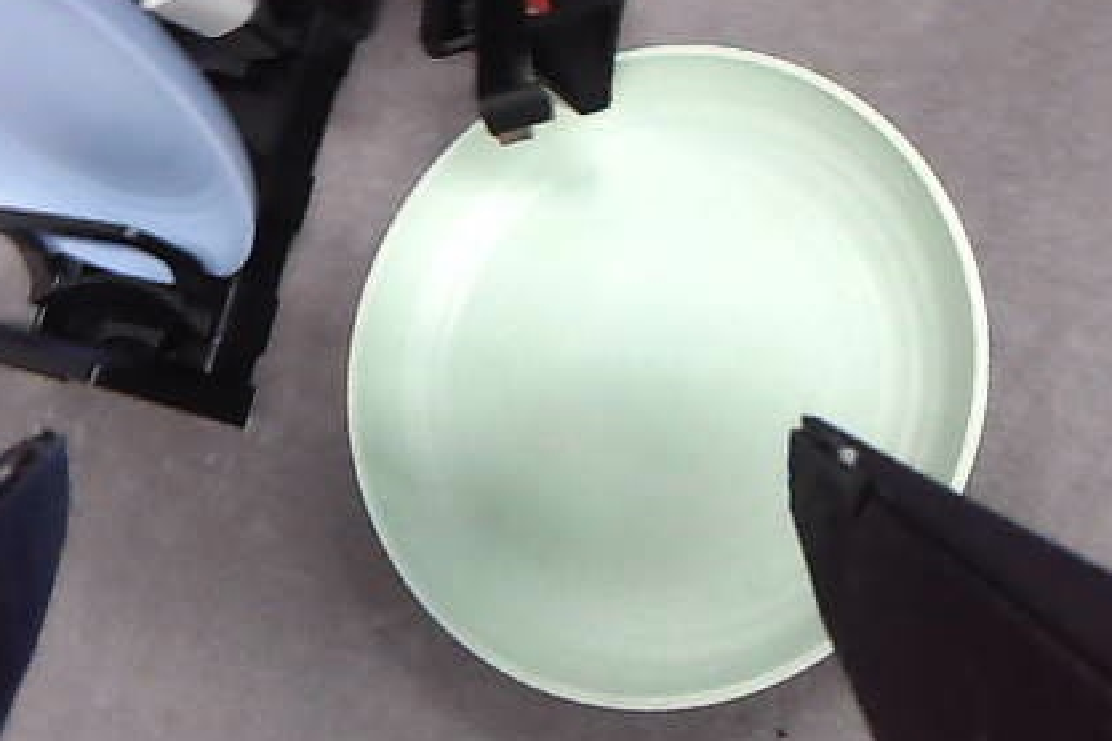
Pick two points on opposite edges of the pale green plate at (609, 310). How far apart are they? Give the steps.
Physical size ≈ 19.7 cm
Edges: (448, 628), (873, 111)
Size in the image = √((873 − 448)² + (628 − 111)²) = 669 px
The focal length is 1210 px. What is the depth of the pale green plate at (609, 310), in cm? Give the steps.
Depth = focal length × physical size ÷ size in the image = 1210 × 19.7 ÷ 669 = 35.6 cm
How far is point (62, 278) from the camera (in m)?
0.501
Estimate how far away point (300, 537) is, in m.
0.434
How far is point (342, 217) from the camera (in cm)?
47.1
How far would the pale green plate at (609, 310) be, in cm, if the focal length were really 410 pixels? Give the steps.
Depth = focal length × physical size ÷ size in the image = 410 × 19.7 ÷ 669 = 12.1 cm
